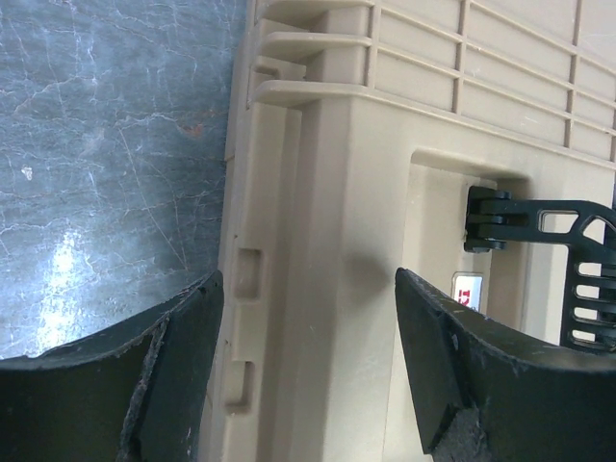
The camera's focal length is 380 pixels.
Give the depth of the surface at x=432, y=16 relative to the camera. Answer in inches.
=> about 6.5 inches
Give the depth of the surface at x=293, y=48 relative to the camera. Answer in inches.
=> about 6.2 inches
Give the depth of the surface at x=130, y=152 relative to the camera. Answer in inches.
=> about 12.0 inches
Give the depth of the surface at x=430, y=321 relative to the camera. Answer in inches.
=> about 4.1 inches
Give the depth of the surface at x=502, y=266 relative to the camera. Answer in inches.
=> about 8.6 inches
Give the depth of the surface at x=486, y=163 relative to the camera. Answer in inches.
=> about 7.5 inches
